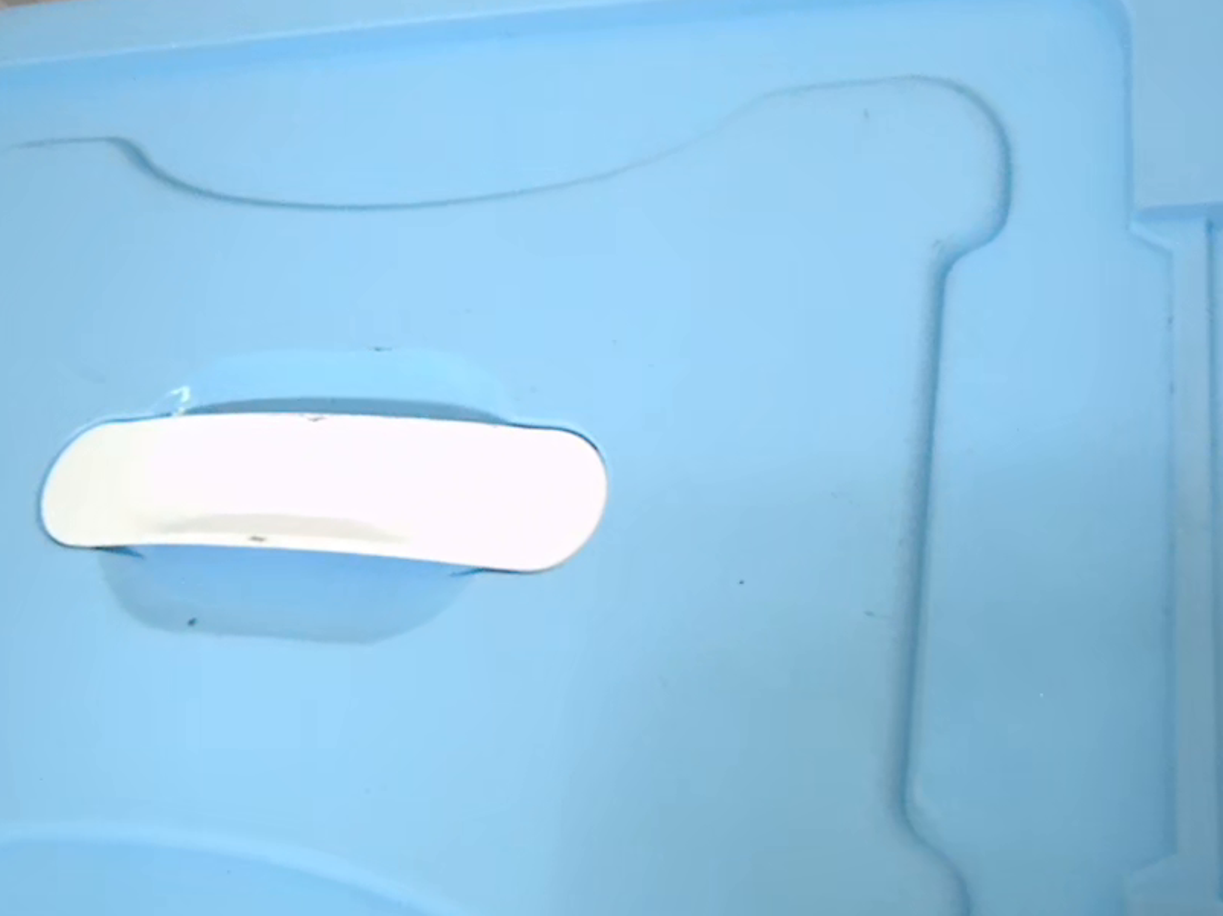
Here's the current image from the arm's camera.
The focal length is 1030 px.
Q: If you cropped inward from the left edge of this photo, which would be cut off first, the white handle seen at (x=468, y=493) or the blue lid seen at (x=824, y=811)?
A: the white handle
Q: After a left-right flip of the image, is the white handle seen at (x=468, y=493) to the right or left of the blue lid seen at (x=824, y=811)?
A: right
